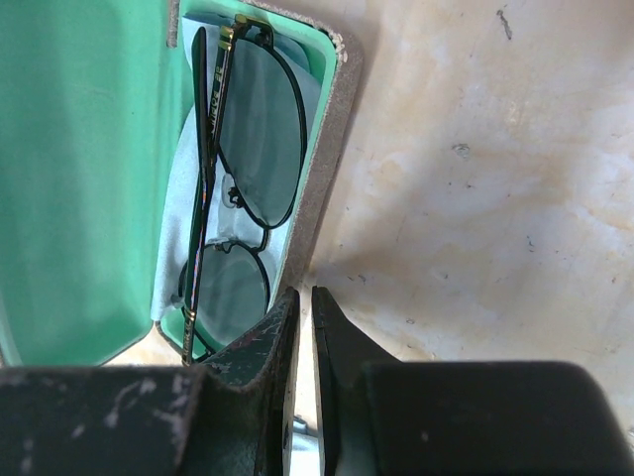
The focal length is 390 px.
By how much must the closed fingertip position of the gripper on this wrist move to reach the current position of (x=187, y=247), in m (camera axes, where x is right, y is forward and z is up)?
(-0.051, 0.015, 0.018)

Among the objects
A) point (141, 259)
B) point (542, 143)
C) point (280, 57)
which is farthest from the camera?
point (141, 259)

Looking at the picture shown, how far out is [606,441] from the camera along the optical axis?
0.03 meters

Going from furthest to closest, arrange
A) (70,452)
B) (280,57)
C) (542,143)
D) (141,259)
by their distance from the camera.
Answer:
1. (141,259)
2. (280,57)
3. (542,143)
4. (70,452)

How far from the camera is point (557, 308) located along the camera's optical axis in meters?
0.11

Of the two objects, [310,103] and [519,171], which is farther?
[310,103]

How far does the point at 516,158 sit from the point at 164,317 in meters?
0.16

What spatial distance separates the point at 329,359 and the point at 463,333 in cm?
6.2

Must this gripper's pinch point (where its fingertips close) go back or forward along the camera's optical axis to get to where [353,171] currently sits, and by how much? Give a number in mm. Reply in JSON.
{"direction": "back", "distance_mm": 23}

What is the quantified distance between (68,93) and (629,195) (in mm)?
160

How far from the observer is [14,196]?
124 mm

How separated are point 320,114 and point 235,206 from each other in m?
0.05

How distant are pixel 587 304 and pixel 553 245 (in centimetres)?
1.8

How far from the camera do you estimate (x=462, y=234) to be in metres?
0.11

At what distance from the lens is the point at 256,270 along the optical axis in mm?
152

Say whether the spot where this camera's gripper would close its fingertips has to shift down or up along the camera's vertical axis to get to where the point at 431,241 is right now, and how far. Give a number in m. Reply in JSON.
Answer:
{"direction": "up", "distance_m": 0.020}

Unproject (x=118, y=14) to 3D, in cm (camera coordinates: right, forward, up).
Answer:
(-6.4, 12.4, 7.3)

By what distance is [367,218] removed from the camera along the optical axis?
129 mm

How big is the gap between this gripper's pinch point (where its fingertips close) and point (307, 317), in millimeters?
16

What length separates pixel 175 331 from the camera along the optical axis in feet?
0.61

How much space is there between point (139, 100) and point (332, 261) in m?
0.09

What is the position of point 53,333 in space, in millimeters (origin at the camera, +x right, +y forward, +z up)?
(-106, 154, -37)

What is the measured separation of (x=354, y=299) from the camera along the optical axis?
0.14 meters

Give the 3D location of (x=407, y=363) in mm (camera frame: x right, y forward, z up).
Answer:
(8, 35, -11)

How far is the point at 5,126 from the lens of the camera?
11.3 centimetres

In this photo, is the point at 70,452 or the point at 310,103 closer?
the point at 70,452

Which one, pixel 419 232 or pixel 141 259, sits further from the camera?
pixel 141 259
